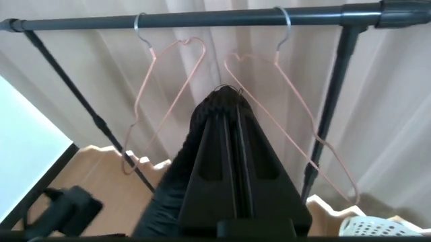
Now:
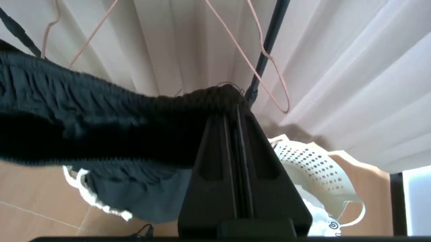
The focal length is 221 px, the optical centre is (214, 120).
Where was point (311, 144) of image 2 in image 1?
[394, 218]
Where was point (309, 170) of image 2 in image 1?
out of view
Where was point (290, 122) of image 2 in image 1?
[360, 192]
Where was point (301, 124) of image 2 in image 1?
[375, 194]
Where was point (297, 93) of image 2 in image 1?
[362, 160]
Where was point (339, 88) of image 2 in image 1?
[416, 152]
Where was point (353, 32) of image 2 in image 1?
[418, 94]
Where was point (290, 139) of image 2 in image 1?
[366, 214]
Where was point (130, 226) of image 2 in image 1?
out of view
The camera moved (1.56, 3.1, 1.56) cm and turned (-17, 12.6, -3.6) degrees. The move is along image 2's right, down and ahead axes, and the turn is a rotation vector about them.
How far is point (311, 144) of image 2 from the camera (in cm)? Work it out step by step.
Match in image 1: (394, 218)
Lens distortion: small
Without the rotation = (394, 218) rotated by (17, -12.6, 3.6) degrees = (311, 147)
Parallax in y = 147 - 144 = 3 px, too small to triangulate
Depth by eye ~ 131.4 cm
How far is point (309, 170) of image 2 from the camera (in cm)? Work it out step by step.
Match in image 1: out of view, so can't triangulate
Depth by eye ~ 124.5 cm
